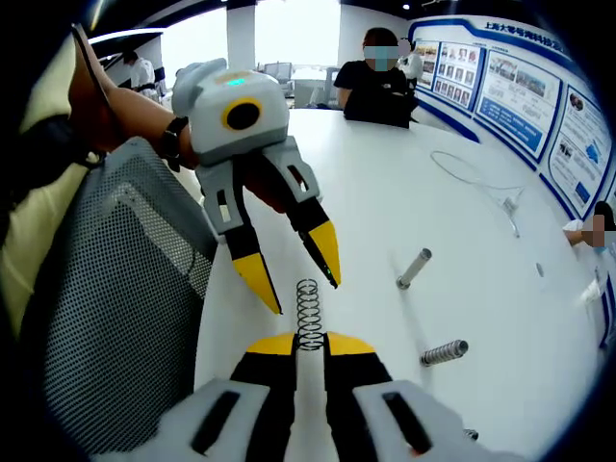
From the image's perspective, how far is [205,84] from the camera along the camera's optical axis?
0.093 meters

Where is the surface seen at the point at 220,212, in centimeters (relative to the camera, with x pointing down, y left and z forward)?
(-1.8, 6.6, 13.6)

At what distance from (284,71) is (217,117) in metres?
3.458

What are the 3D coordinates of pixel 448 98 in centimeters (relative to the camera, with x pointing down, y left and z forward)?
(-217.1, -213.2, 205.2)

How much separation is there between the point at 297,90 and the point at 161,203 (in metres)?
2.278

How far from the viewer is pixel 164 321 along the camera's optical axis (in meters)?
0.147

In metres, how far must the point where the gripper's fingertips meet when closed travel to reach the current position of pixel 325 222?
0.077

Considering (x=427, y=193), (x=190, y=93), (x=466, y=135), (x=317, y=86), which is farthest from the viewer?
(x=466, y=135)

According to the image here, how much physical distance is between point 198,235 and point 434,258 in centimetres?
30.0

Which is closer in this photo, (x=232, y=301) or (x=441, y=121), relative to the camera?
(x=232, y=301)

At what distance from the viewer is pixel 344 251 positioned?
231mm

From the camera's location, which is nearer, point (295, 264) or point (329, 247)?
point (329, 247)

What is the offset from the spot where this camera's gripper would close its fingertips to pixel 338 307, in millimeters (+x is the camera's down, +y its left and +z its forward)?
(6, -22, 62)

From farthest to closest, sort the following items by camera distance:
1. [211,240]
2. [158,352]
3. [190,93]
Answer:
[211,240] → [158,352] → [190,93]

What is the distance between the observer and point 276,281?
0.667 feet

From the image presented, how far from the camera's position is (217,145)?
0.123m

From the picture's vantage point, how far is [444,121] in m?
2.341

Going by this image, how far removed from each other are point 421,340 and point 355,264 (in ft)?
0.365

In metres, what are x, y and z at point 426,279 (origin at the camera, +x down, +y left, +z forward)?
(0.050, -0.136, 0.207)

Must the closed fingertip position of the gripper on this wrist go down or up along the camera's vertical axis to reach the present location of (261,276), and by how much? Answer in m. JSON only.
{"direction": "up", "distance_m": 0.035}

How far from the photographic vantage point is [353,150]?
15.89 inches

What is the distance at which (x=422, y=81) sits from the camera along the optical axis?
2.548 m

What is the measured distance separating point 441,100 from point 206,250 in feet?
12.382

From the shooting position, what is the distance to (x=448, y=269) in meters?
0.217

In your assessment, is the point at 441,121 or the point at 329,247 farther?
the point at 441,121

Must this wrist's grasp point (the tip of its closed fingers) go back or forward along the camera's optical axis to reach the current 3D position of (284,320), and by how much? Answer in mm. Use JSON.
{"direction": "forward", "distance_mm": 51}

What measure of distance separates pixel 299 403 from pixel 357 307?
0.353 ft
